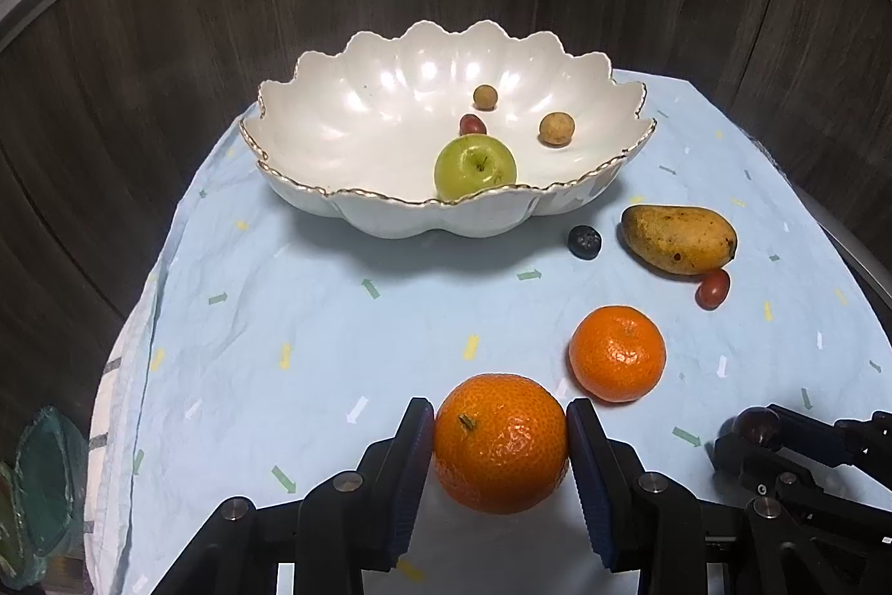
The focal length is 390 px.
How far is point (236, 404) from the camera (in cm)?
16.3
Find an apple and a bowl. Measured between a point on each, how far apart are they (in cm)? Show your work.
Apple: pixel (476, 168), depth ≈ 20.6 cm
Bowl: pixel (325, 173), depth ≈ 24.5 cm
Gap across the image ≈ 11.0 cm
Depth gap = 24.5 - 20.6 = 3.9 cm
Total distance = √(gap across the image² + depth gap²) = √(11.0² + 3.9²) = 11.7 cm
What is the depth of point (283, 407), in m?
0.166
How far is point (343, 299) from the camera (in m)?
0.204
